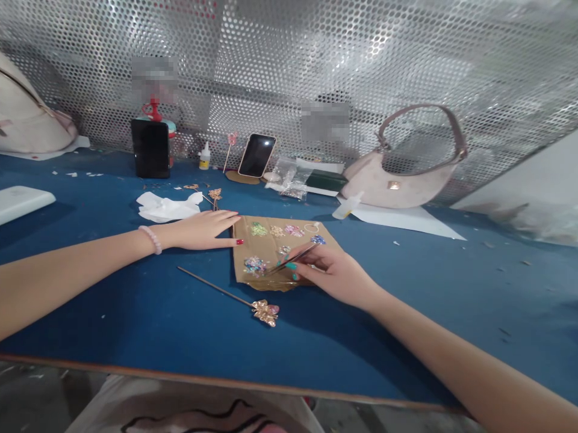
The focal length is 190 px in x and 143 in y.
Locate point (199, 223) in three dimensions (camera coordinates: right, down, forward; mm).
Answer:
(-140, 17, 278)

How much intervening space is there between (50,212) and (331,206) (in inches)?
23.89

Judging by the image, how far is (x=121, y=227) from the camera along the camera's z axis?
24.3 centimetres

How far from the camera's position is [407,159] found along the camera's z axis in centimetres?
67.8

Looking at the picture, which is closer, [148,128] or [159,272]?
[159,272]

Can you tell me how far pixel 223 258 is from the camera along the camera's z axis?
0.890ft

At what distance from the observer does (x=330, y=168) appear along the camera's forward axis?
0.599 m

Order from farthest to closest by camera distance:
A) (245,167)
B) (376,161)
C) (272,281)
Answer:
1. (245,167)
2. (376,161)
3. (272,281)

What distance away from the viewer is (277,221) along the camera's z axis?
1.321ft

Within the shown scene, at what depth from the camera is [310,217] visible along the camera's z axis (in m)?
0.479

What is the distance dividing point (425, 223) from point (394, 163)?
0.240m

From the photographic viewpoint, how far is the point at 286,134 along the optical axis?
4.320ft

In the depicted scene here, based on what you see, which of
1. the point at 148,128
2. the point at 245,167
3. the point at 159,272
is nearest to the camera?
the point at 159,272

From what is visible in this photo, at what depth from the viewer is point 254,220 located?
1.240 ft

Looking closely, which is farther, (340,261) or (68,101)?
(68,101)

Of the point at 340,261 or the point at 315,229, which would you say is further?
the point at 315,229

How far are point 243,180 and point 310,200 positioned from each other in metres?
0.199

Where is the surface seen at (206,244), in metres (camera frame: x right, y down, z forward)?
(-0.117, 0.055, 0.258)

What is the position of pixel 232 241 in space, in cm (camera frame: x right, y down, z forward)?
(-8.7, 5.2, 28.7)

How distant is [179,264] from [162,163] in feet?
1.124

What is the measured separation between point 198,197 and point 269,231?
163 mm

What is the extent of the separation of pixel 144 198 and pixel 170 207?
62 mm

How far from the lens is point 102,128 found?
137.2 cm
